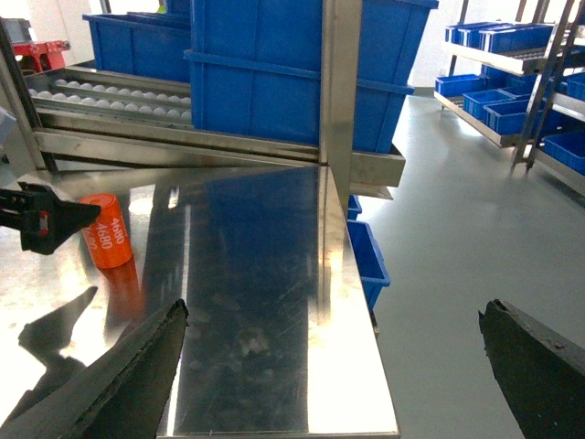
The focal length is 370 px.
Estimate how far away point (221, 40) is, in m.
0.739
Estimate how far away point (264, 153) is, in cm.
80.8
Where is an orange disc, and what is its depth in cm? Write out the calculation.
Location: (106, 235)
Opposite edges: (94, 195), (115, 266)
Apparent size = √((115 - 94)² + (266 - 195)²) = 74 px
True size ≈ 9.2 cm
Depth = focal length × true size / apparent size = 370 × 9.2 / 74 = 46.0 cm
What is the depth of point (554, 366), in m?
0.075
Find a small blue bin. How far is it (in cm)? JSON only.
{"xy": [375, 274], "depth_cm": 118.0}
